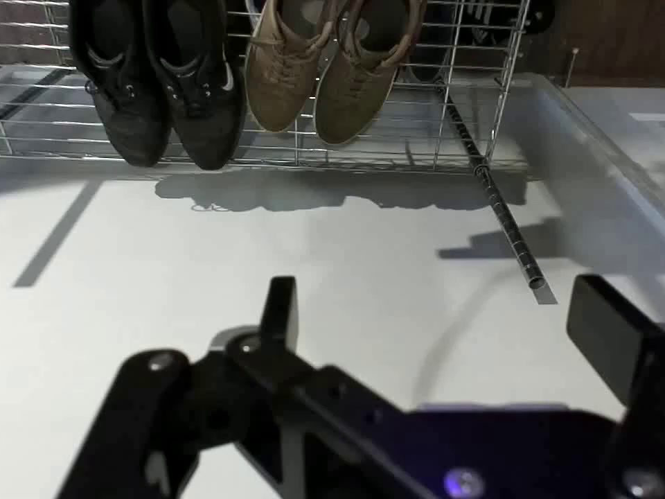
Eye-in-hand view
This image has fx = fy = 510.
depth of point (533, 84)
1.335 meters.
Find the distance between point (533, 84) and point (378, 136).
0.549 meters.
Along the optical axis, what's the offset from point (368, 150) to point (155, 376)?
-0.914 meters.
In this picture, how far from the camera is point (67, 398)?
0.545 meters.
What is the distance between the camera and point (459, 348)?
0.607 meters.
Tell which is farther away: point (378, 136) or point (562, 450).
Point (378, 136).
